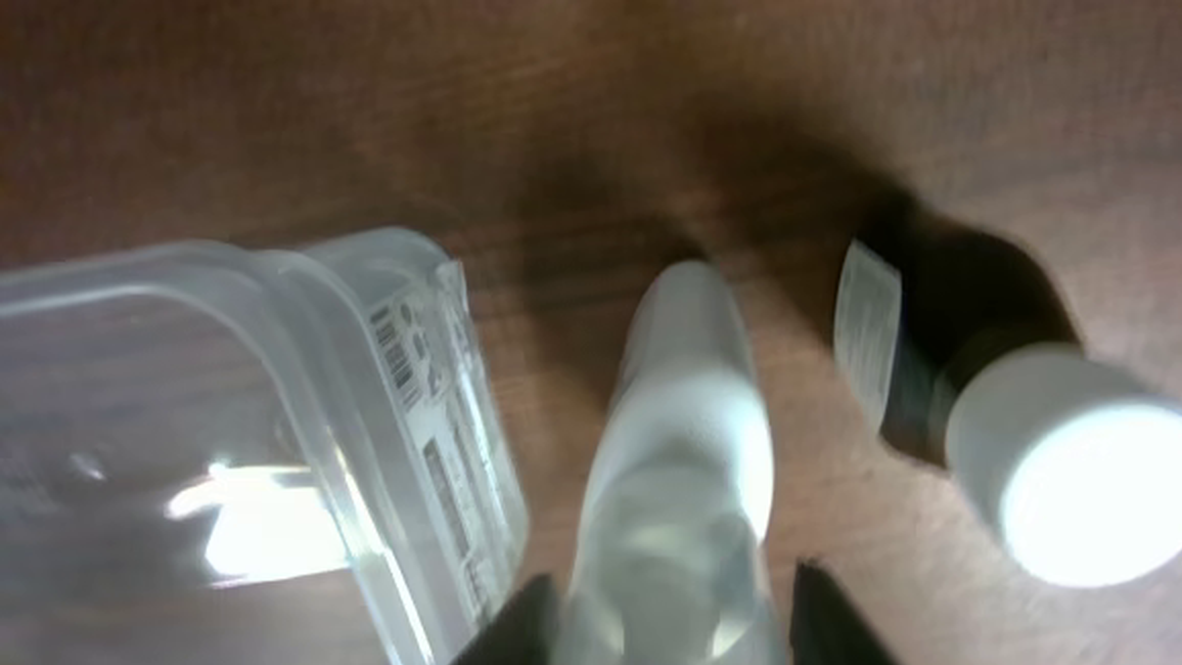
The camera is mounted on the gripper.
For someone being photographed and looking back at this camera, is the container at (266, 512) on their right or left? Right.
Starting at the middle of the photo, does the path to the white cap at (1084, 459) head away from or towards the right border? Towards.
